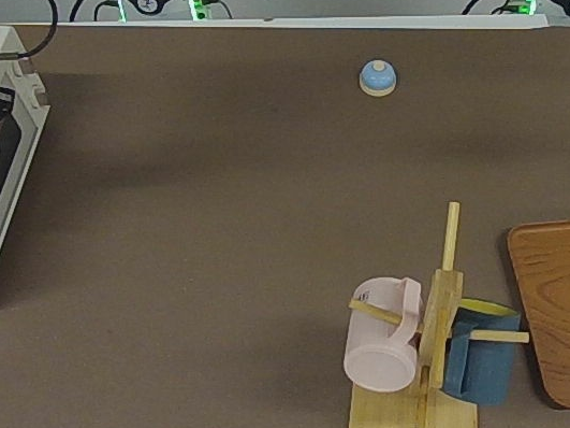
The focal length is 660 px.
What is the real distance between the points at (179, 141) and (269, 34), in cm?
28.2
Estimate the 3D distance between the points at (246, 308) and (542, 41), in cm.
72.6
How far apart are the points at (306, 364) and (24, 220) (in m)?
0.48
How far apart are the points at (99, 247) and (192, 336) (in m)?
0.20
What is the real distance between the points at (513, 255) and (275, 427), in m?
0.41
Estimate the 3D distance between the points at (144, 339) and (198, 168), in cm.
28.2
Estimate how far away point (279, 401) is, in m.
0.85
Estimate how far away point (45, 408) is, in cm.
83.8
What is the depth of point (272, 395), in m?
0.85
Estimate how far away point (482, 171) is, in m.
1.06
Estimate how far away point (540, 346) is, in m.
0.89
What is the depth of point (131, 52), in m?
1.20
